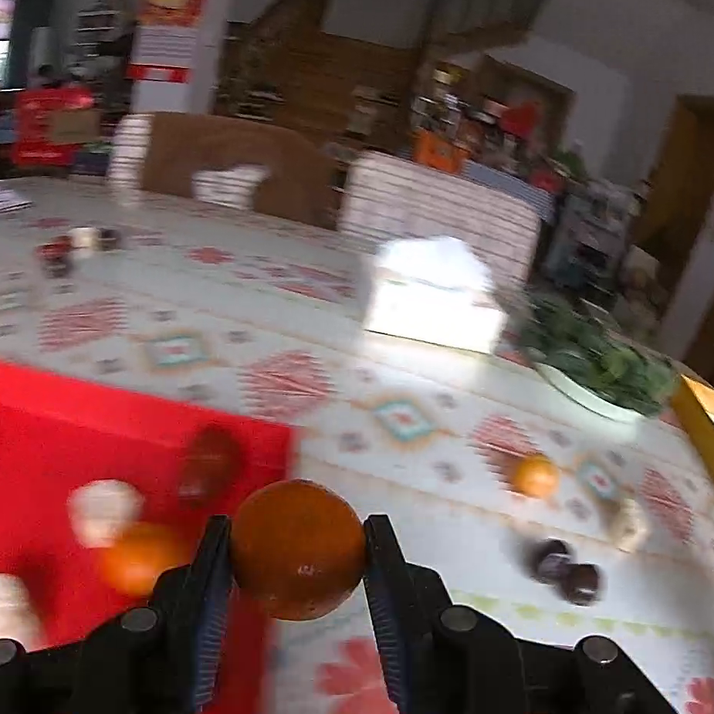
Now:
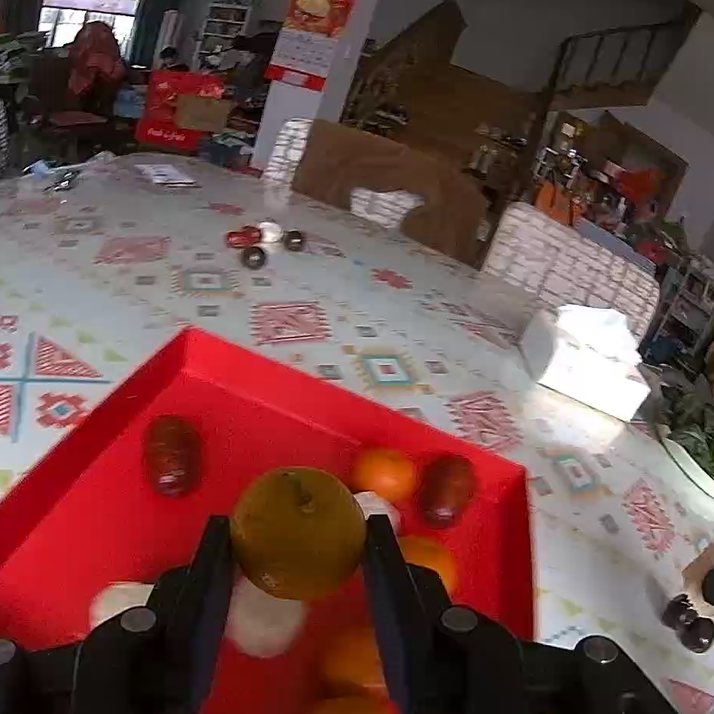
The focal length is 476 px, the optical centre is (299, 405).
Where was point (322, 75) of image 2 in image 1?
[185, 66]
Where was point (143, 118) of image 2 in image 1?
[17, 141]
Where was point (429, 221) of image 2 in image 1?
[274, 189]
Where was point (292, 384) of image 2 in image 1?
[49, 386]
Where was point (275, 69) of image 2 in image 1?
[137, 68]
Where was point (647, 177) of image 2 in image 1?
[532, 111]
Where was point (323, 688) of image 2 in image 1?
hidden
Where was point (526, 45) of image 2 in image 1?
[396, 2]
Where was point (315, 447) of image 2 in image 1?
[76, 444]
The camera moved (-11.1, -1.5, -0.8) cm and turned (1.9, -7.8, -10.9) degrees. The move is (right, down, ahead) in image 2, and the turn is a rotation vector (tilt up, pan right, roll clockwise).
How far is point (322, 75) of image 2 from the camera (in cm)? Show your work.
Same point in image 1: (185, 66)
Lens distortion: too large to triangulate
Depth ≈ 213.0 cm
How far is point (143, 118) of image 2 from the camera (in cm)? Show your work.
Same point in image 1: (17, 141)
Lens distortion: too large to triangulate
Depth ≈ 232.3 cm
